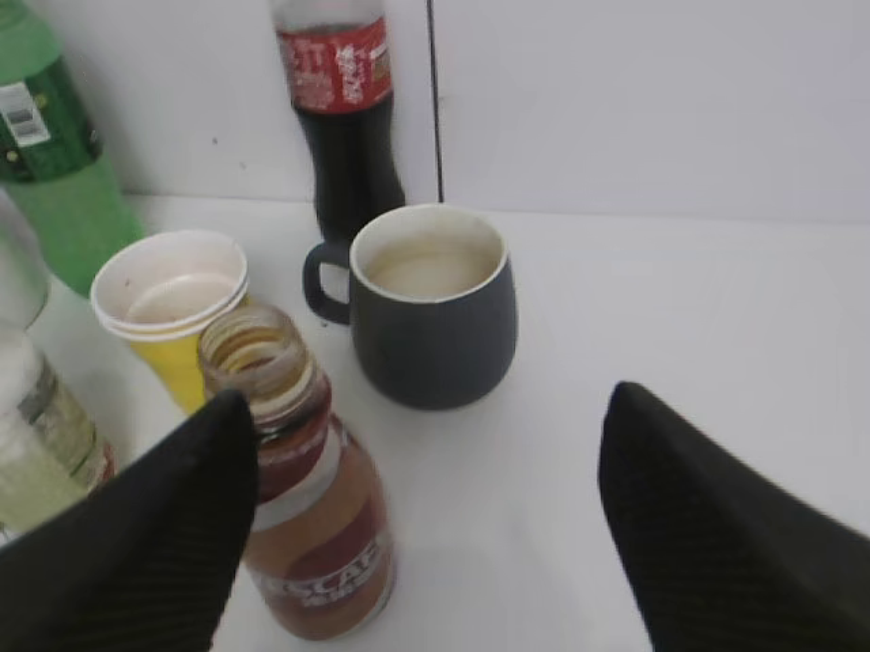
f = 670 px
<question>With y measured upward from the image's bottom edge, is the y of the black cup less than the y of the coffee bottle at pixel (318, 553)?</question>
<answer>no</answer>
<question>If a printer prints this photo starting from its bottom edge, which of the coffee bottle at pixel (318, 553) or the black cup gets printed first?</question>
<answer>the coffee bottle</answer>
